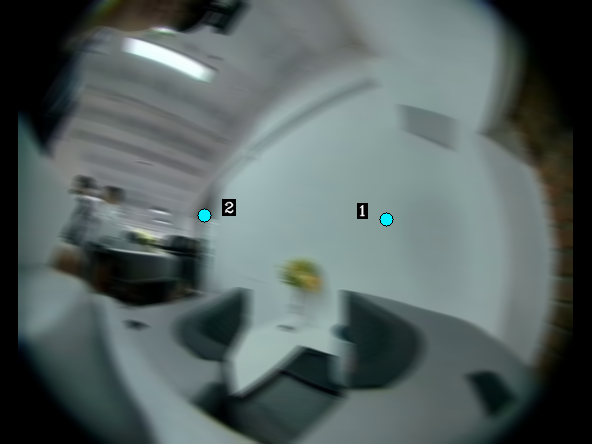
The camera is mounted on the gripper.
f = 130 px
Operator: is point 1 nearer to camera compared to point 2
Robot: yep
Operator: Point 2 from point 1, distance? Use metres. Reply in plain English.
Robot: Between point 2 and point 1, the distance is 5.32 metres.
